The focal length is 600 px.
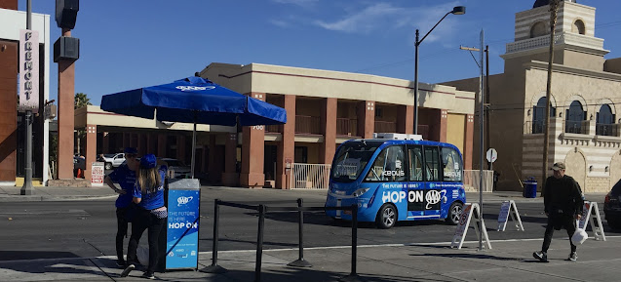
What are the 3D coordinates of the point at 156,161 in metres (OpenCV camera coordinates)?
(-2.03, 0.27, 7.87)

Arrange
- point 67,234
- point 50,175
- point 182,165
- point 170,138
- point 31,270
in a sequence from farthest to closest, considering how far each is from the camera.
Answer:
point 170,138
point 182,165
point 50,175
point 67,234
point 31,270

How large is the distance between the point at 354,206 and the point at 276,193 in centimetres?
2078

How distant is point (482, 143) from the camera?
35.2ft

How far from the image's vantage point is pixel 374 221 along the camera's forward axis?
48.6 ft

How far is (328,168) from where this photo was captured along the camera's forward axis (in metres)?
33.4

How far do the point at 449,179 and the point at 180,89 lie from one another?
9.60 m

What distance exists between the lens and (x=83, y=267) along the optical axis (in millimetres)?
8370

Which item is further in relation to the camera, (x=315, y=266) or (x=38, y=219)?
(x=38, y=219)

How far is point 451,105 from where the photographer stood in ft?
125

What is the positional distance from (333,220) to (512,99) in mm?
28271

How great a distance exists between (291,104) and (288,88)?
93 cm

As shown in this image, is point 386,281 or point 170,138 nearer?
point 386,281

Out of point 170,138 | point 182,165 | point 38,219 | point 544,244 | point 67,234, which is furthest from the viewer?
point 170,138

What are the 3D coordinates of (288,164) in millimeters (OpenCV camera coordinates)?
(-1210, 1262, 32251)

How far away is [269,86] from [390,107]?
994 cm

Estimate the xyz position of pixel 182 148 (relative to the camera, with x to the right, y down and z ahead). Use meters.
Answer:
(-9.62, 0.59, 45.04)

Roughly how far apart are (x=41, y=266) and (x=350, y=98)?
87.6 ft

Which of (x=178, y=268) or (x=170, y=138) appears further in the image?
(x=170, y=138)

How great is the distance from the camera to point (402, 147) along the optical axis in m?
15.4

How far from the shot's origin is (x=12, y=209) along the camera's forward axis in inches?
657

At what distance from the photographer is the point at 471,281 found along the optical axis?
831 cm

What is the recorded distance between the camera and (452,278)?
851cm
